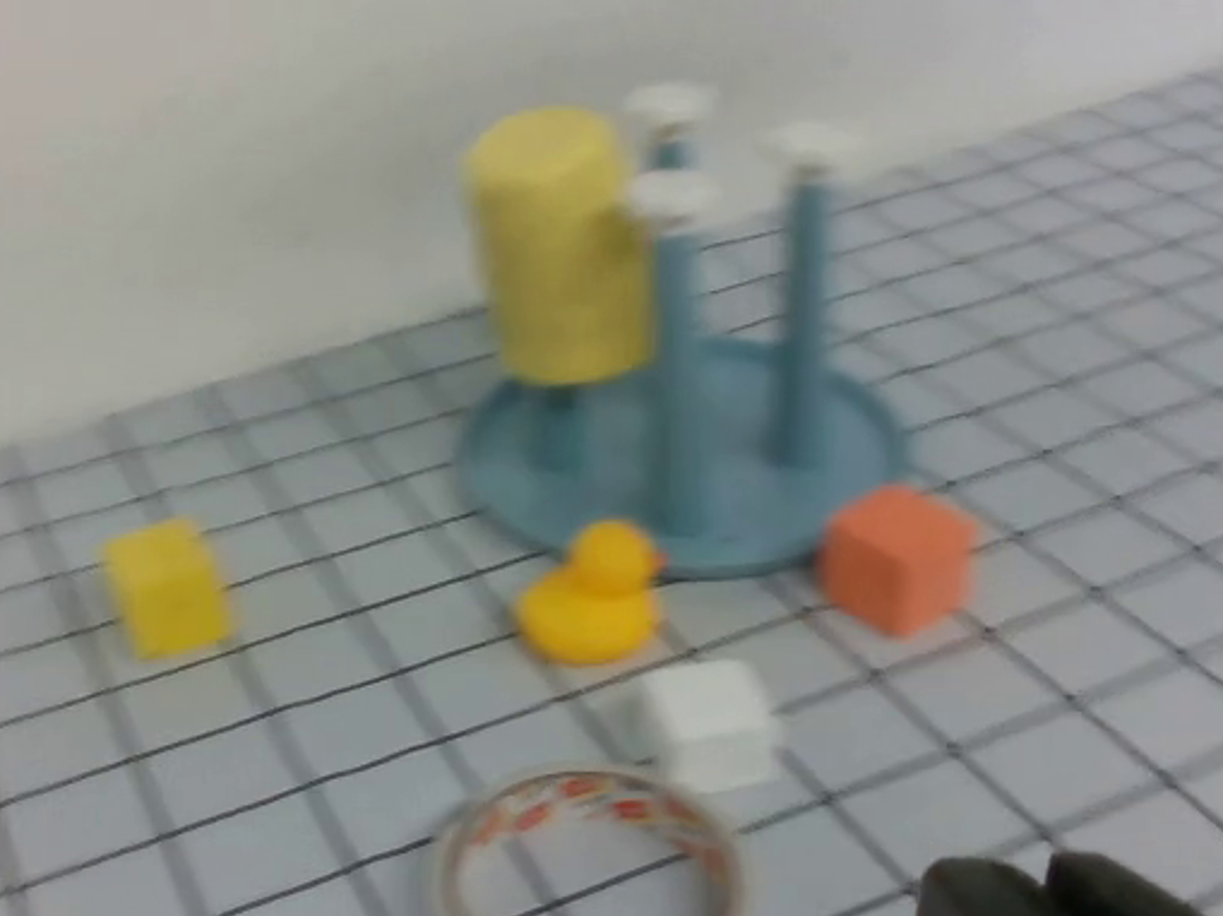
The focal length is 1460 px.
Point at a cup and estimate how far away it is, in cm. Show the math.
Position in the image: (561, 241)
Opposite edges: (540, 109), (585, 381)
Size in pixels = √((585 − 540)² + (381 − 109)²) = 276 px
Physical size ≈ 10.5 cm
Depth = focal length × physical size ÷ size in pixels = 1460 × 10.5 ÷ 276 = 55.5 cm
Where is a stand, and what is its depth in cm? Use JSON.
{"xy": [856, 460], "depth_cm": 61.2}
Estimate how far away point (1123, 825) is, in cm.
44.1
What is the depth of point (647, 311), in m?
0.54
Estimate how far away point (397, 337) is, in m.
0.74
